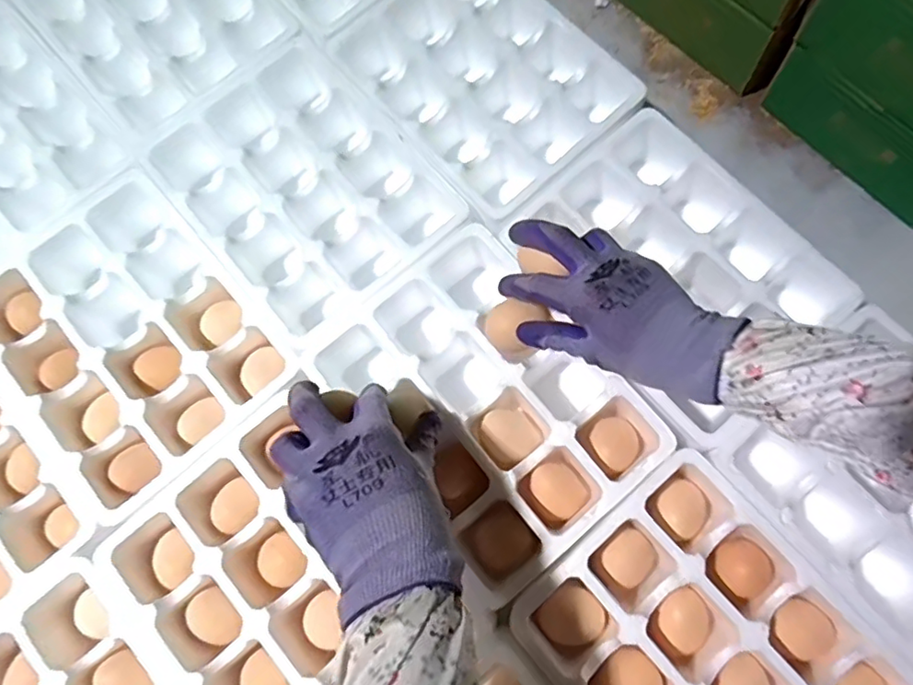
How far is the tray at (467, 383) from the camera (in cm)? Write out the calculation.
Edge pixels: (365, 300), (576, 543)
Actual size ≈ 26.4 cm
Size in the image = sqrt((576 - 365)^2 + (543 - 300)^2) = 322 px
Focal length ≈ 580 px
Distance from the camera = focal length * actual size / size in the image = 580 * 26.4 / 322 = 47.6 cm
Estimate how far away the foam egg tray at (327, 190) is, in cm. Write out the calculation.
Edge pixels: (239, 79), (398, 268)
Actual size ≈ 22.4 cm
Size in the image = sqrt((398 - 239)^2 + (268 - 79)^2) = 247 px
Distance from the camera = focal length * actual size / size in the image = 580 * 22.4 / 247 = 52.6 cm
